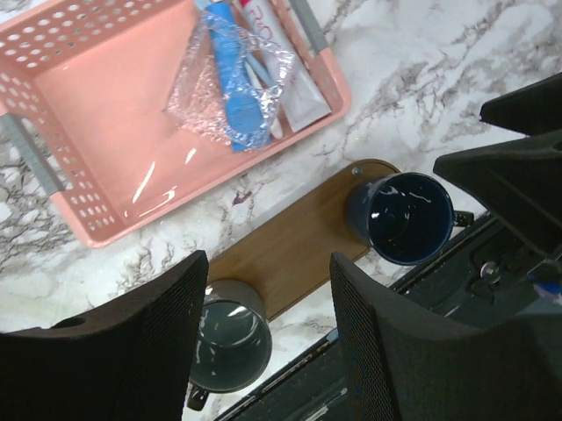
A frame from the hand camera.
<question>Lateral shift needed to align the end effector with the dark mug @ (400, 214)? Use mm.</question>
<answer>right: 146 mm</answer>
<question>How far are the fingers' ends from the tray @ (282, 259)? Use mm.</question>
<answer>~258 mm</answer>
<question>I need to line up with the pink basket @ (89, 66). How far sideways? Use mm.</question>
<answer>left: 210 mm</answer>
<question>What's the remaining forward stroke to the dark mug @ (400, 214)? Use mm.</question>
<answer>~181 mm</answer>
<question>Should you shift left or right to be lined up with the toothpaste @ (305, 105)?</question>
<answer>right</answer>
<question>Distance the end effector must still advance to draw level with the pink basket @ (89, 66)? Use mm.</question>
<answer>~289 mm</answer>
